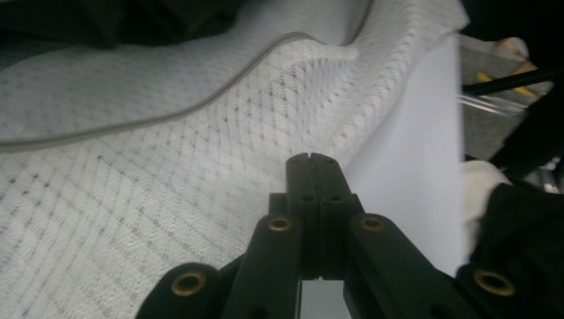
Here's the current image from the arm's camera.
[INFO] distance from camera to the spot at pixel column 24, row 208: 0.10 metres
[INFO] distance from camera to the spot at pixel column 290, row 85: 0.14 metres
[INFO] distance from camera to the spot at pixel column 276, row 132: 0.13 metres
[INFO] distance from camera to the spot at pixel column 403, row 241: 0.06 metres
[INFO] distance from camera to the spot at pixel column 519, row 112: 1.16 metres
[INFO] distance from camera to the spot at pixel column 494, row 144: 1.08 metres
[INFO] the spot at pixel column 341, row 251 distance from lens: 0.08 metres
